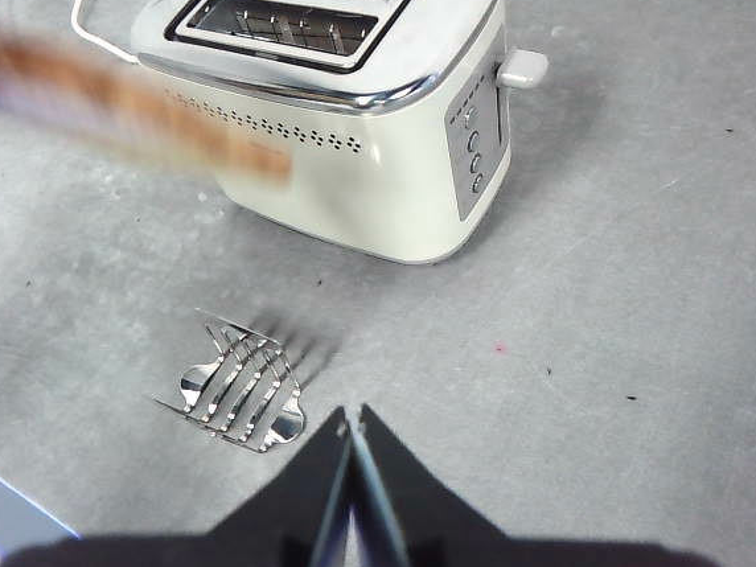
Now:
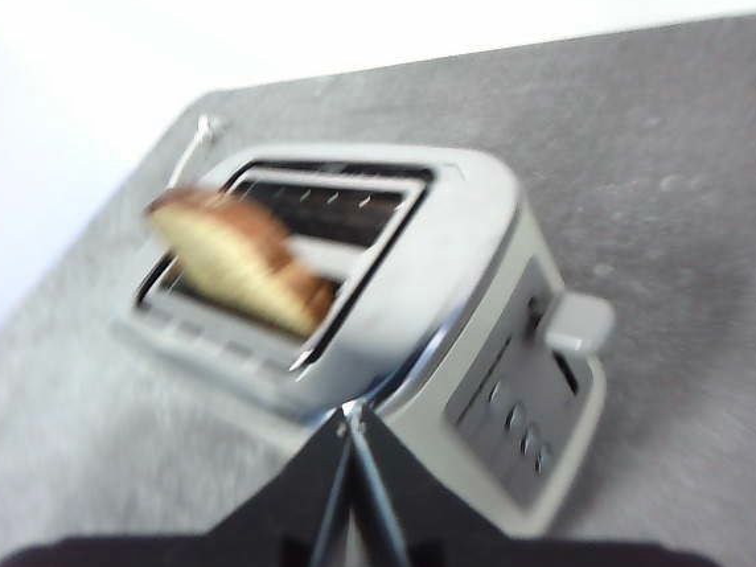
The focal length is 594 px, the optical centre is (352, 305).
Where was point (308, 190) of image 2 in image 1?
out of view
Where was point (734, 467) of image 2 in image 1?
[585, 207]
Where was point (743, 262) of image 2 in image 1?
[602, 87]
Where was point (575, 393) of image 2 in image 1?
[500, 143]
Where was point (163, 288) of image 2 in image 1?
[193, 21]
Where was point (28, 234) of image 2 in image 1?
out of view
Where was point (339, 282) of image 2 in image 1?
[371, 17]
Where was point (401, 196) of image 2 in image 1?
out of view
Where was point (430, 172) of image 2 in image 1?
out of view
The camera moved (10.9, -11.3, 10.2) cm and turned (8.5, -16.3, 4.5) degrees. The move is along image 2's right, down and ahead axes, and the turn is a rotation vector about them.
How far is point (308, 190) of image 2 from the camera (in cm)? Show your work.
Same point in image 1: out of view, so can't triangulate
Depth by eye ≈ 32.2 cm
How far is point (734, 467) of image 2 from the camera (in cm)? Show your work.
Same point in image 1: (585, 207)
Lens distortion: small
Without the rotation = (585, 207) rotated by (-8.5, 16.3, -4.5) degrees = (798, 259)
Disparity in y = 259 − 467 = -208 px
Pixels from centre = 259 − 305 = -46 px
Depth = (focal length × move down − pixels from centre × move ahead) ÷ disparity = (594 × (-11.3) − (-46) × 10.2) ÷ (-208) = (-6712.2 − (-469.2)) ÷ (-208) = -6243 ÷ (-208) = 30.0 cm
